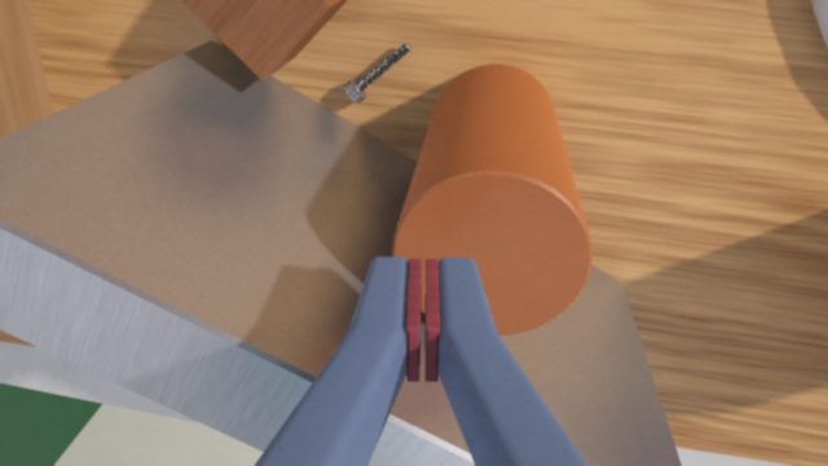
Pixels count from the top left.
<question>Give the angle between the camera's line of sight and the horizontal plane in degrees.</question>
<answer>58 deg</answer>
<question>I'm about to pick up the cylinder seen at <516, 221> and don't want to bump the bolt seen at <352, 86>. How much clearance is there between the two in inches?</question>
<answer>0.6 inches</answer>
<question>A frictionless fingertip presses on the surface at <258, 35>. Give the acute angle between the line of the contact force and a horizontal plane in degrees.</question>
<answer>90 deg</answer>
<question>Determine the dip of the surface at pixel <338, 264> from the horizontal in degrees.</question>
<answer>90 deg</answer>
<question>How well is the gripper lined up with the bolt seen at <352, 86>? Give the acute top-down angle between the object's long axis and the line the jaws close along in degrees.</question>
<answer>40 deg</answer>
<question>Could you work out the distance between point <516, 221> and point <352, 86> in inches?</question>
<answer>3.3 inches</answer>
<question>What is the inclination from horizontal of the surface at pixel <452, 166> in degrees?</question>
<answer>90 deg</answer>
